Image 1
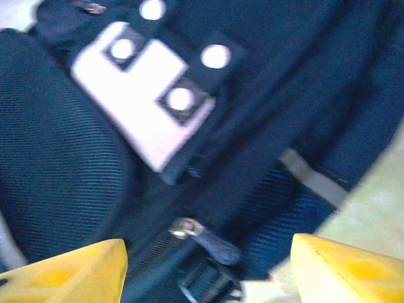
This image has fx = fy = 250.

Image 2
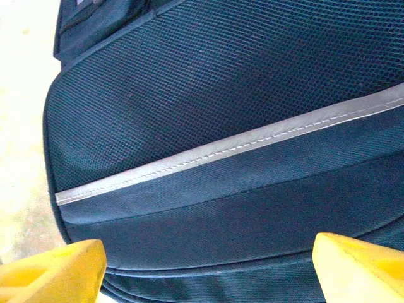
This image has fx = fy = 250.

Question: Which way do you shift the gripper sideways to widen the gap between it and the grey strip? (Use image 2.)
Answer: left

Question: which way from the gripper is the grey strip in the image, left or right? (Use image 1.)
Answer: right

